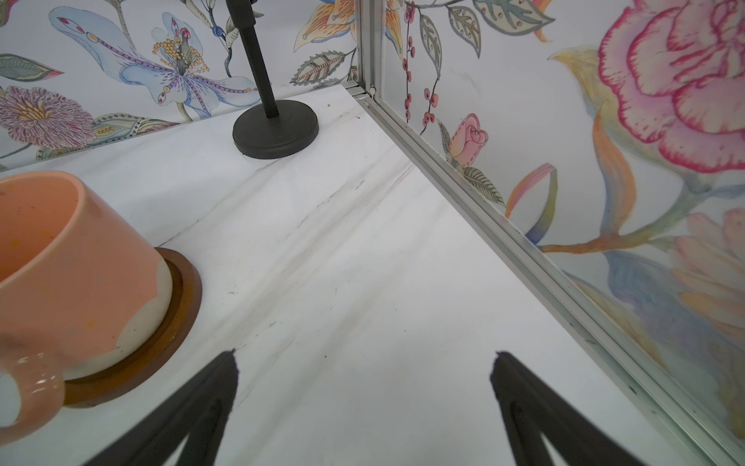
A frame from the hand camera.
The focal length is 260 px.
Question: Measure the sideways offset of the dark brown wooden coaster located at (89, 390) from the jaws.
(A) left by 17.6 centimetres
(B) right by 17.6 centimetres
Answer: A

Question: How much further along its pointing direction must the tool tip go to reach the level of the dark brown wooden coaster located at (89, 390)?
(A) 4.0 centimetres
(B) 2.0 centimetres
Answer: A

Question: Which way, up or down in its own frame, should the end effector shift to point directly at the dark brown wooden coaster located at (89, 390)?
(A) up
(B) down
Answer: B

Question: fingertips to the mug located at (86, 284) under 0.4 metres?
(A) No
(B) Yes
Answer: B

